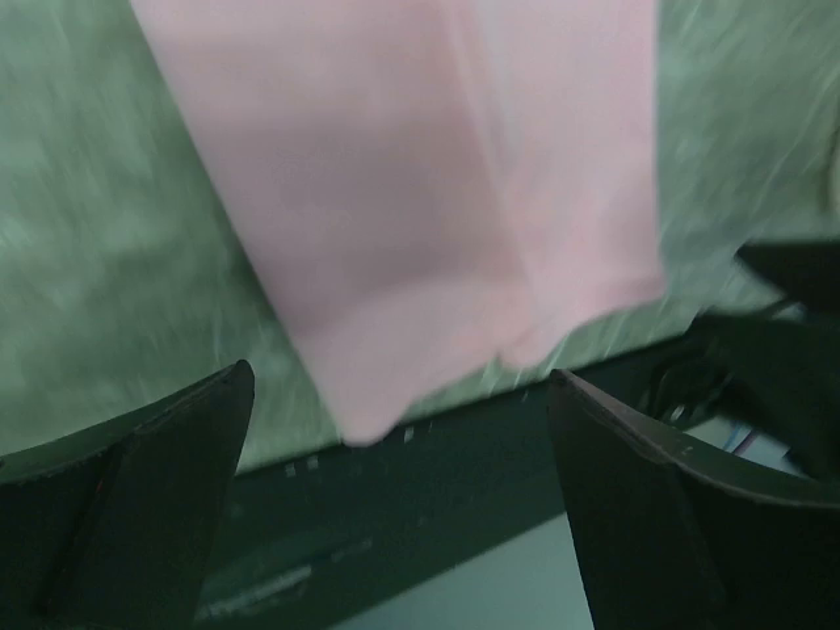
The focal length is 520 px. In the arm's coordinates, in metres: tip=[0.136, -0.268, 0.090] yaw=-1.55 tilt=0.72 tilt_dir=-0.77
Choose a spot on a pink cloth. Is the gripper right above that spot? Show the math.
Pink cloth: pixel (429, 167)
Where the gripper would land: (301, 294)
Error right in the image ~ 0.061 m
Error up in the image ~ 0.049 m
Image right, in the arm's axes = (cos(yaw), sin(yaw)) = (cos(-1.55), sin(-1.55)) = (0.021, -1.000)
Image up, in the arm's axes = (-sin(yaw), cos(yaw)) = (1.000, 0.021)
Move = error right * image right + error up * image up = 0.061 * (0.021, -1.000) + 0.049 * (1.000, 0.021) = (0.050, -0.060) m
Target = tip + move = (0.136, -0.268) + (0.050, -0.060) = (0.186, -0.328) m
Distance to move = sqrt(0.050**2 + (-0.060)**2) = 0.078 m
Lined up (within 0.02 m)? 0.078 >= 0.02, so no
